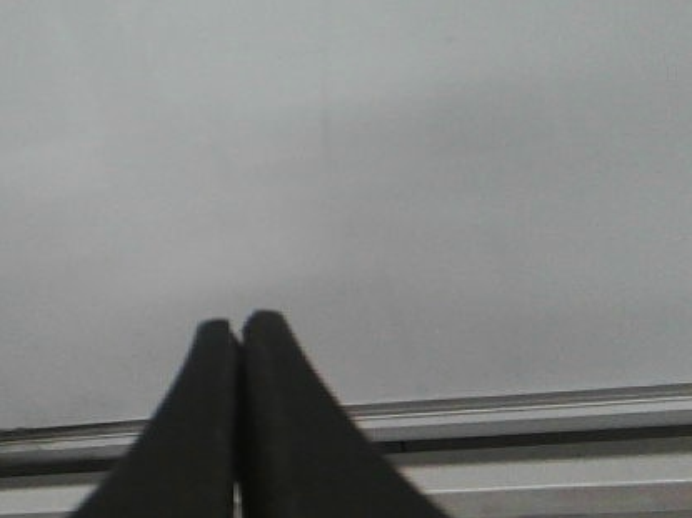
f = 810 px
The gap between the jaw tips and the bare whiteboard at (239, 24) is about 13 centimeters.
